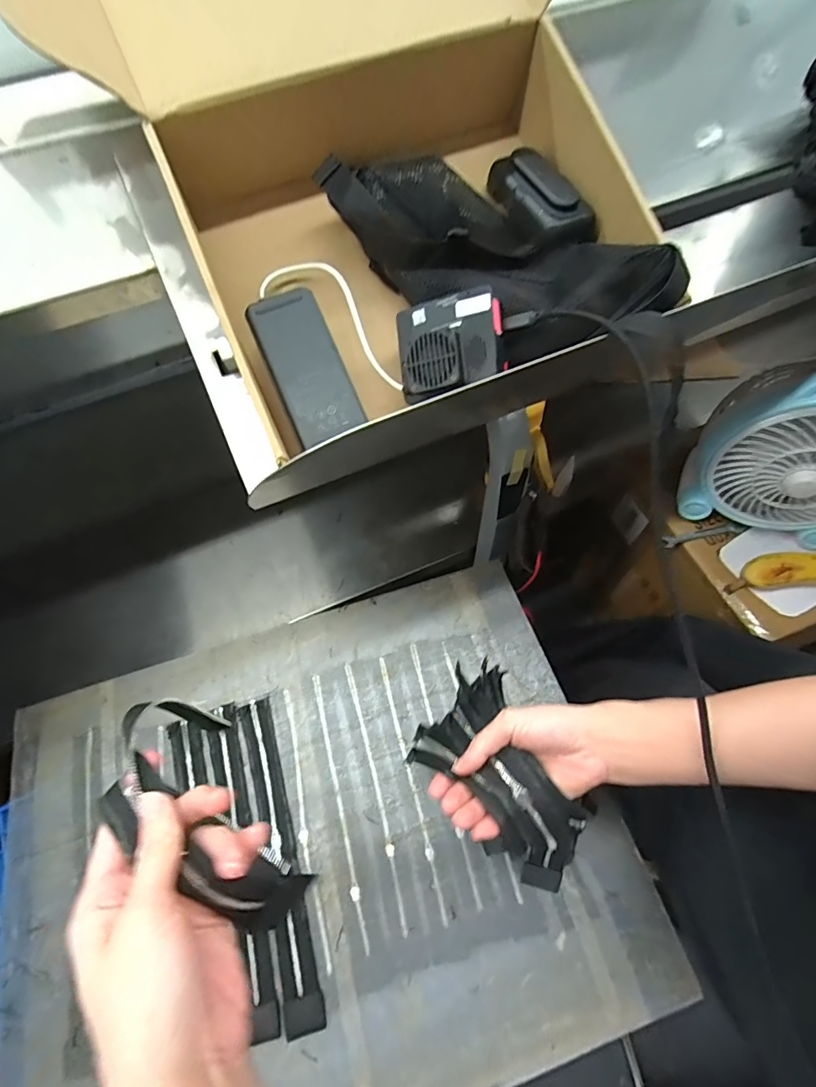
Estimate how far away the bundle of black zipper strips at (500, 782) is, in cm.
38.9
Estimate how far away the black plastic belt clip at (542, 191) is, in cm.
39.8
